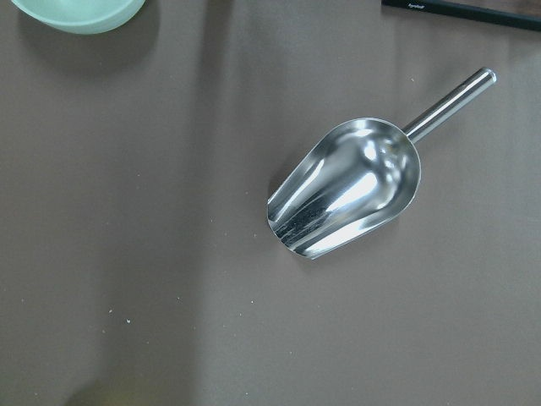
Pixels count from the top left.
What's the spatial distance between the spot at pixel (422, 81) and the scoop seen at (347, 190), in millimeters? About 141 millimeters.
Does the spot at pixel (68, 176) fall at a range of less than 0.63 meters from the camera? Yep.
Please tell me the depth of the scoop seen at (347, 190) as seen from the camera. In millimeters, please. About 367 millimeters.
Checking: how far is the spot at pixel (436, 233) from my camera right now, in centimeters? About 38.9 centimeters.
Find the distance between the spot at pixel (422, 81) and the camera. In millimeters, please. About 396 millimeters.
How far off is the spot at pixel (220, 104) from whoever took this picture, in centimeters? About 38.4 centimeters.
